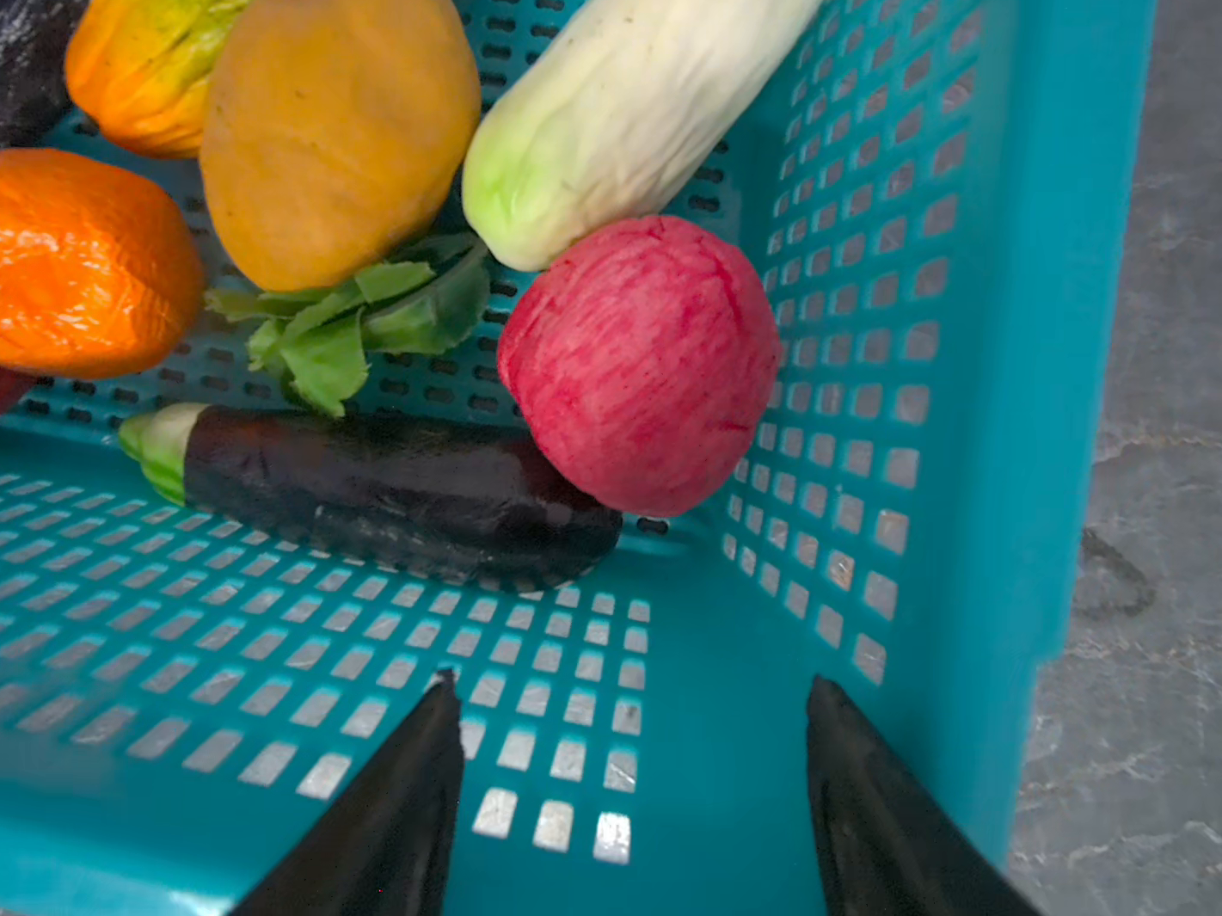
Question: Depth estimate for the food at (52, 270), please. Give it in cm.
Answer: 14.4 cm

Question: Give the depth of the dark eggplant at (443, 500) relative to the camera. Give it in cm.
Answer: 15.1 cm

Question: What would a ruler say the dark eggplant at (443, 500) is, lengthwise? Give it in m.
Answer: 0.133 m

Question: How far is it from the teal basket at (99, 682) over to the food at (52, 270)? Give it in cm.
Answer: 9.6 cm

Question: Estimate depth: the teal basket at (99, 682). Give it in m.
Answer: 0.110 m

